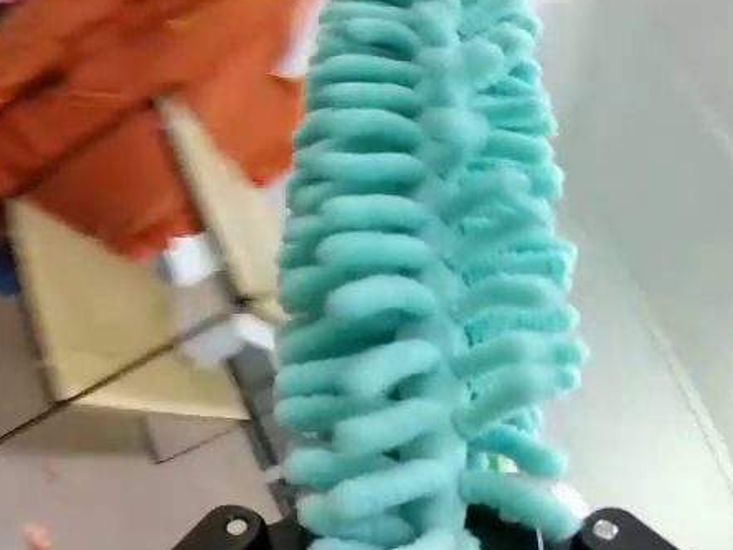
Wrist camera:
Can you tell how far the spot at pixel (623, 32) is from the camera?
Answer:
8.2 feet
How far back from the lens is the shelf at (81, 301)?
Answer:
1.7 feet
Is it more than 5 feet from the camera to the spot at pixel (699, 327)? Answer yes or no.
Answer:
Yes
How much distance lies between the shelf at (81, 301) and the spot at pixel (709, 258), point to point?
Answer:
9.0 feet
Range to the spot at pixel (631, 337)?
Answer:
11.1 feet
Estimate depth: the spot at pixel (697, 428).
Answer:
10.1 feet
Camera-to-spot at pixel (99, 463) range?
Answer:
2.2 feet
